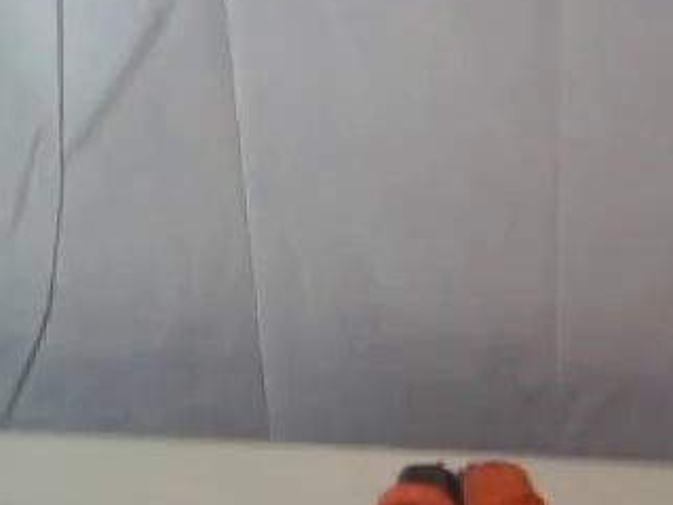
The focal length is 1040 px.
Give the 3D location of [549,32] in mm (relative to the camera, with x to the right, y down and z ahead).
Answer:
(152, -157, 733)

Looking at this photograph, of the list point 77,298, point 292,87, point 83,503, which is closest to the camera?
point 83,503

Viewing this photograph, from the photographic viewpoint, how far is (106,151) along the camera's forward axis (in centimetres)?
85.9

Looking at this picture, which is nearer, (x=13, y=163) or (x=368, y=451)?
(x=368, y=451)

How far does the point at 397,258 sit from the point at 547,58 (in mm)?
201

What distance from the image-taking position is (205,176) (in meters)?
0.846

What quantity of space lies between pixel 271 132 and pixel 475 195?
16.5 cm

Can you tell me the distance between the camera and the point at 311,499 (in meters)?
0.705

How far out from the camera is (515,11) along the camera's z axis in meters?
0.734

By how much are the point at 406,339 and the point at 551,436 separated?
148 millimetres

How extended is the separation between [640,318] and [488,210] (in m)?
0.148

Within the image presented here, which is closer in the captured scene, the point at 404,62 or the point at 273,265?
the point at 404,62

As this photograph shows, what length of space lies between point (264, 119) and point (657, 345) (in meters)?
0.355

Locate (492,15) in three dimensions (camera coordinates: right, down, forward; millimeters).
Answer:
(111, -169, 738)

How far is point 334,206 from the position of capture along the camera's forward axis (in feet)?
2.718

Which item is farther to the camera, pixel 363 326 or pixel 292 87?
pixel 363 326

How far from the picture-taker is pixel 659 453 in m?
0.836

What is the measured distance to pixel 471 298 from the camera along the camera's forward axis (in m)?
0.829

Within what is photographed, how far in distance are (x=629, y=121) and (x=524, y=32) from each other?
0.331ft

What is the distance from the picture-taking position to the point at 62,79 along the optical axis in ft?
2.760

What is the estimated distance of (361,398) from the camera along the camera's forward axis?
0.891 meters

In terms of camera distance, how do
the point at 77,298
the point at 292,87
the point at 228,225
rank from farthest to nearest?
1. the point at 77,298
2. the point at 228,225
3. the point at 292,87

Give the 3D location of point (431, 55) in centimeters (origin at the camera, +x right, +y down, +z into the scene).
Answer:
(7.0, -14.4, 76.1)
